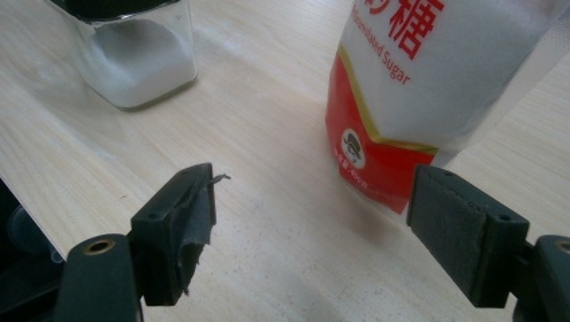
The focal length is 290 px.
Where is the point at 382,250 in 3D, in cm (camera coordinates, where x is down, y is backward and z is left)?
(4.9, -16.0, -5.4)

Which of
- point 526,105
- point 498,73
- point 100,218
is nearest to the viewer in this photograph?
point 498,73

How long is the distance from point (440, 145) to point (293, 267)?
9.0 cm

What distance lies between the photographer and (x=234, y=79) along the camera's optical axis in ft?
0.81

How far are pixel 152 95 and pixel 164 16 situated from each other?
55 millimetres

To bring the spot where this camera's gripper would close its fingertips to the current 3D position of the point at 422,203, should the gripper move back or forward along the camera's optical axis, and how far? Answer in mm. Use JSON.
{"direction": "back", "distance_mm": 20}

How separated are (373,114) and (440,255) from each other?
7.1 cm

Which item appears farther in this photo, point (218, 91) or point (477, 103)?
point (218, 91)

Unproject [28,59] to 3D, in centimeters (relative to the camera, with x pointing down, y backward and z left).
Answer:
(-8.5, -24.2, 21.3)

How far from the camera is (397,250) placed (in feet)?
0.53

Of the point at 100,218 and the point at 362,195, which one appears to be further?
the point at 362,195

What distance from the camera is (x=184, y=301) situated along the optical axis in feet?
0.44

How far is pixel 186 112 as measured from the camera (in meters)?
0.22

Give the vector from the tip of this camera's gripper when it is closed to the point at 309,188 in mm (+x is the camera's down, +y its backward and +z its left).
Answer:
(11, -69, -7)

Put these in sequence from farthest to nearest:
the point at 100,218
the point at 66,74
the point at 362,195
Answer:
the point at 66,74
the point at 362,195
the point at 100,218

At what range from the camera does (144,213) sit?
0.07 m

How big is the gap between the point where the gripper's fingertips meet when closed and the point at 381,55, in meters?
0.06

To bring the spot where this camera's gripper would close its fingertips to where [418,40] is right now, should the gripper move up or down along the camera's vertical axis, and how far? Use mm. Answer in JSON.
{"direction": "up", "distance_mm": 49}

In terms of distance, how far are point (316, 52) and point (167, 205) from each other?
253 millimetres

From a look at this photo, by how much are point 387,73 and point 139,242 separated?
0.354 ft

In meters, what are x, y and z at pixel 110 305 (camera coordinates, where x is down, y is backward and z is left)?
(0.024, -0.048, 0.029)

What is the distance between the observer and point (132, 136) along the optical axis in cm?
19.7

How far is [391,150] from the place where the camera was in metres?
0.13

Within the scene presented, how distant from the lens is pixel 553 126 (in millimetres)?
246

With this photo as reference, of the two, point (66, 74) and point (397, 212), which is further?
point (66, 74)

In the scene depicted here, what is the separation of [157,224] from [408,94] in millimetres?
99

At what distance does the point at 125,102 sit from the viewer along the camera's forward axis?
0.20 metres
